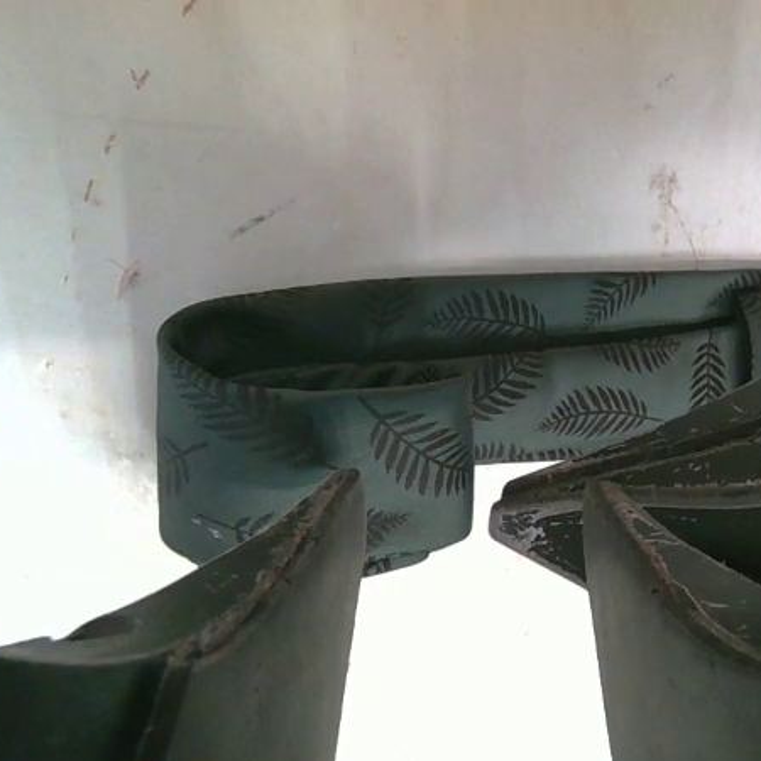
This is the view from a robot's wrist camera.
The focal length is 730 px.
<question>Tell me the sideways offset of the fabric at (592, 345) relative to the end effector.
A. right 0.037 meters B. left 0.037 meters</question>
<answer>A</answer>
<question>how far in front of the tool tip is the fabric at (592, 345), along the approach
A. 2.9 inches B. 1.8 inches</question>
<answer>A</answer>
